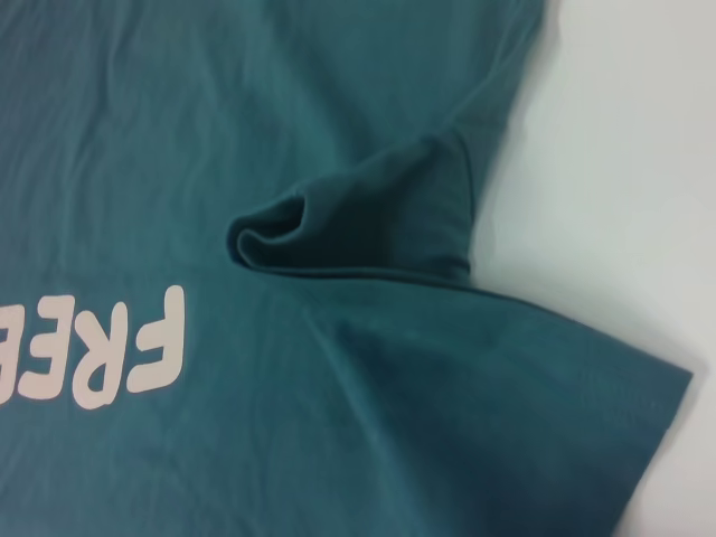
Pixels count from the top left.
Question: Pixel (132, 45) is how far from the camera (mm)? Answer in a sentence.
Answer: In this image, the depth of pixel (132, 45) is roughly 401 mm.

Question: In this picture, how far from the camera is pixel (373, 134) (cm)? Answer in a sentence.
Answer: The distance between the lens and pixel (373, 134) is 28.9 cm.

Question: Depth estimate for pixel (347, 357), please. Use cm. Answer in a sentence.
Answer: Pixel (347, 357) is at a depth of 24.6 cm.

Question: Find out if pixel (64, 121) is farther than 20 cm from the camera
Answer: yes

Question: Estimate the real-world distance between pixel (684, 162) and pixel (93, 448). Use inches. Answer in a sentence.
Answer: Measured point to point, pixel (684, 162) and pixel (93, 448) are 10.7 in apart.

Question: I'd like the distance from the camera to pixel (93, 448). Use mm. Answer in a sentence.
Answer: Pixel (93, 448) is at a depth of 312 mm.

